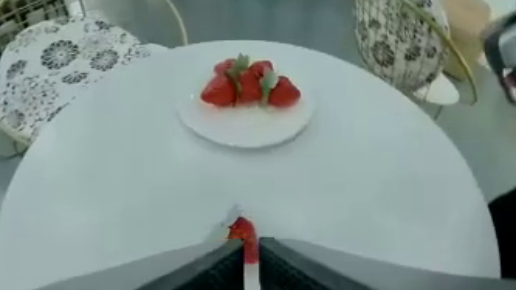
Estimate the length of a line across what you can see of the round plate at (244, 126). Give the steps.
Physical size ≈ 13.3 cm
Opposite edges: (178, 112), (307, 120)
Size in the image = √((307 - 178)² + (120 - 112)²) = 129 px
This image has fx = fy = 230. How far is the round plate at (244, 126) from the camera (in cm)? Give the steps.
Depth = focal length · physical size / size in the image = 230 · 13.3 / 129 = 23.7 cm
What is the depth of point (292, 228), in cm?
17.1
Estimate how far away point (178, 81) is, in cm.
27.5
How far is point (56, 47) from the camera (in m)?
0.501
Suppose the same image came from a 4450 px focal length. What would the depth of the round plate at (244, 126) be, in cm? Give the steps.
Depth = focal length · physical size / size in the image = 4450 · 13.3 / 129 = 458.8 cm
